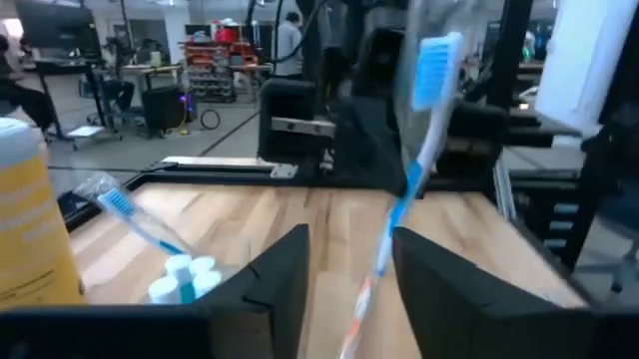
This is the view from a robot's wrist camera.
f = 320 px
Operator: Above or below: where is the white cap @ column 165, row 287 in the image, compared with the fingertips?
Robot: below
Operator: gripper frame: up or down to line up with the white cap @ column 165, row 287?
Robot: down
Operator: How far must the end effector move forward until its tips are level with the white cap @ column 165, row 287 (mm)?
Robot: 121 mm
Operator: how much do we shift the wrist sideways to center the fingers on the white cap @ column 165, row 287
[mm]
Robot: 139 mm to the left
